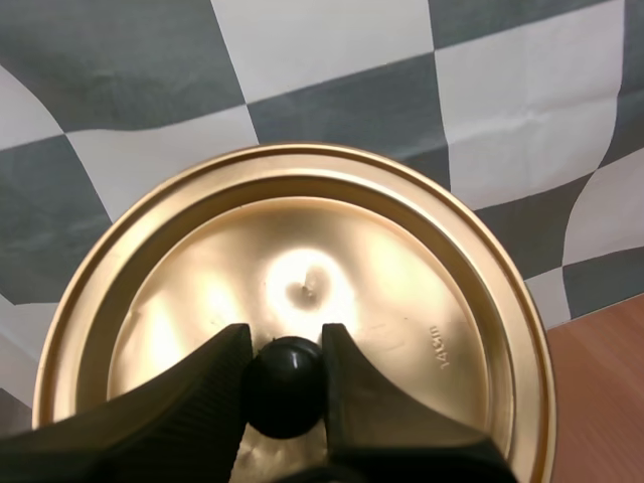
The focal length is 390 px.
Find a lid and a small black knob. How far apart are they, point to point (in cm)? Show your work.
Lid: pixel (287, 238), depth ≈ 14.6 cm
Small black knob: pixel (285, 379), depth ≈ 11.3 cm
Offset across the image ≈ 4.1 cm
Depth offset = 14.6 - 11.3 = 3.3 cm
Distance = √(offset across the image² + depth offset²) = √(4.1² + 3.3²) = 5.3 cm
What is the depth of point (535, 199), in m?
0.40
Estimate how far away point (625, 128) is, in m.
0.37
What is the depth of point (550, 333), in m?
0.52
